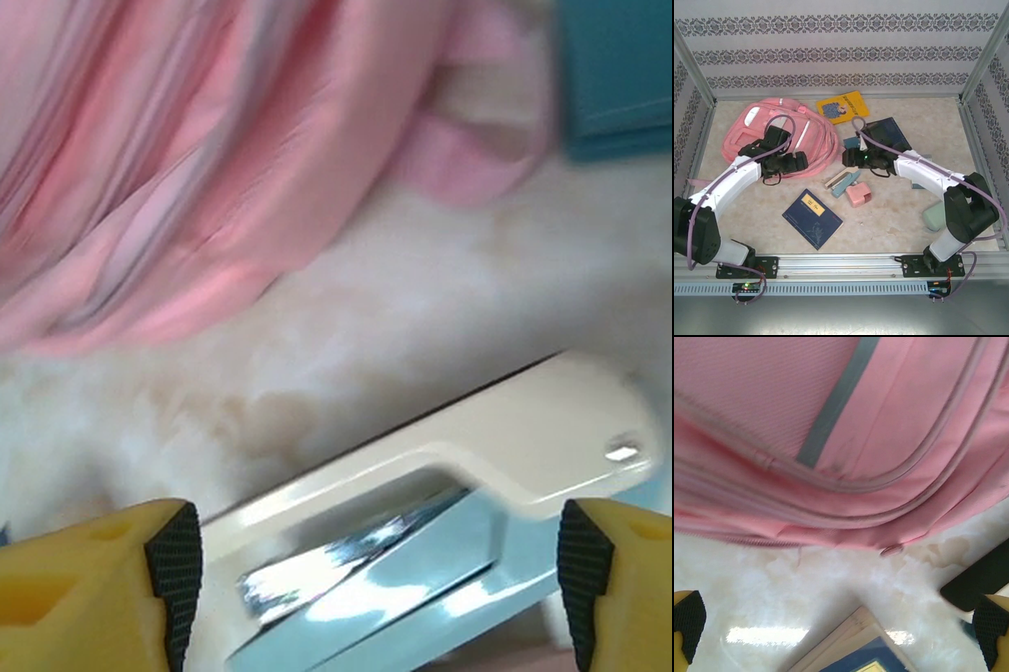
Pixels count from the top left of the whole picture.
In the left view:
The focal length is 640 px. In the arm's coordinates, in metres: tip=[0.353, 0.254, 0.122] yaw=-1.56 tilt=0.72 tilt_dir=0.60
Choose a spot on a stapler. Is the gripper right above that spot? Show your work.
Stapler: pixel (507, 462)
Going straight down, the gripper lands at: (505, 467)
Gap right in the image ≈ 0.000 m
Gap up in the image ≈ 0.001 m
Image right, in the arm's axes = (cos(yaw), sin(yaw)) = (cos(-1.56), sin(-1.56)) = (0.011, -1.000)
Image up, in the arm's axes = (-sin(yaw), cos(yaw)) = (1.000, 0.011)
Move = gap right · image right + gap up · image up = 0.000 · (0.011, -1.000) + 0.001 · (1.000, 0.011) = (0.001, 0.000) m
New position = tip + move = (0.353, 0.254) + (0.001, 0.000) = (0.354, 0.254) m
Length of the move = √(0.001² + 0.000²) = 0.001 m
Lined up (within 0.02 m)? 0.001 < 0.02, so yes
